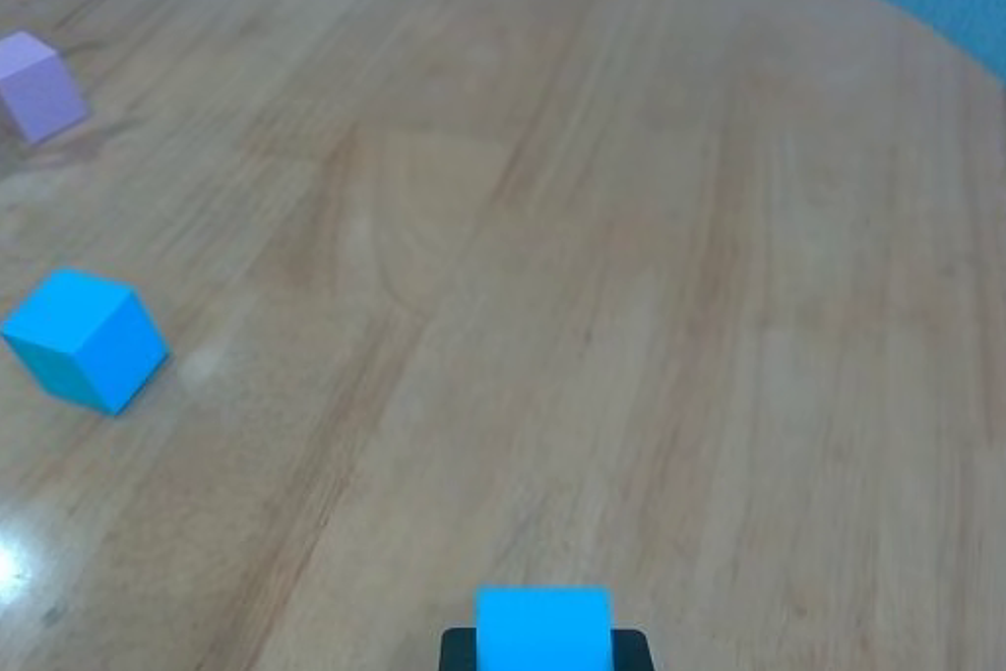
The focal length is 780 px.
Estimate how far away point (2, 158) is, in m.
0.343
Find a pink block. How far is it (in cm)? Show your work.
Location: (26, 71)
Edge pixels: (5, 104), (61, 62)
Size in the image = √((61 − 5)² + (104 − 62)²) = 70 px
True size ≈ 3.0 cm
Depth = focal length × true size ÷ size in the image = 780 × 3.0 ÷ 70 = 33.4 cm
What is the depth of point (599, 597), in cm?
17.3
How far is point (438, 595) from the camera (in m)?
0.213
